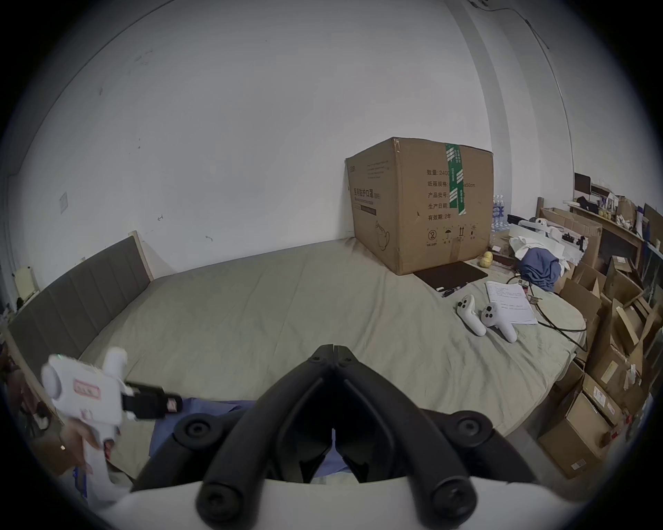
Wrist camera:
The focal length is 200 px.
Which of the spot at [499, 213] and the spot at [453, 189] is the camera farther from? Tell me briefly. The more distant is the spot at [499, 213].
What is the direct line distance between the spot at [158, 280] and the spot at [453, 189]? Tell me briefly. approx 172.7 cm
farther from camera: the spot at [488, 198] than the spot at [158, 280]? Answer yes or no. no
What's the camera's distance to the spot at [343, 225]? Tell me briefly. It's about 122.6 cm away.
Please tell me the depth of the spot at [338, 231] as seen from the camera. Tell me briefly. The camera is 123.9 cm from the spot at [338, 231].
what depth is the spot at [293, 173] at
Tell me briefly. Roughly 105.0 cm.
